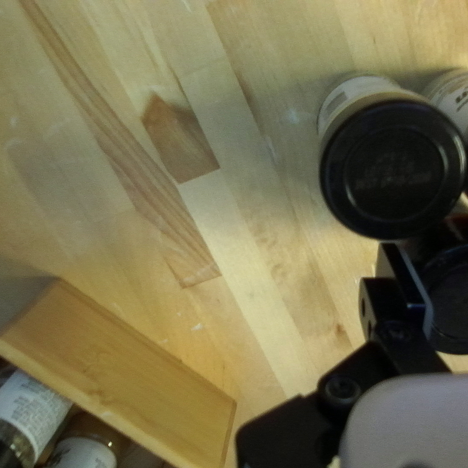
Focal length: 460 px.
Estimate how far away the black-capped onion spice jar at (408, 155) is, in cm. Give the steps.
Actual size ≈ 4.1 cm
Opposite edges: (321, 159), (464, 153)
Size in the image = sqrt((464 - 321)^2 + (159 - 153)^2) = 143 px
Depth = focal length * actual size / size in the image = 460 * 4.1 / 143 = 13.2 cm
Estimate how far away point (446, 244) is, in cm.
14.5
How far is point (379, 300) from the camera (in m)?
0.13
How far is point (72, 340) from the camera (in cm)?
25.7
